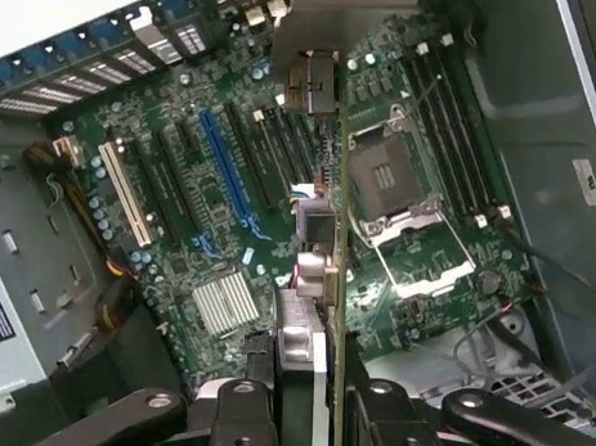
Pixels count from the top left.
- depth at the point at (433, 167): 41.6 cm
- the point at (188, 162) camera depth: 40.1 cm
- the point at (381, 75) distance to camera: 40.2 cm
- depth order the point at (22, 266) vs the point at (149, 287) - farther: the point at (149, 287)
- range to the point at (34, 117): 36.9 cm
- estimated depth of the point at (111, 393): 30.0 cm
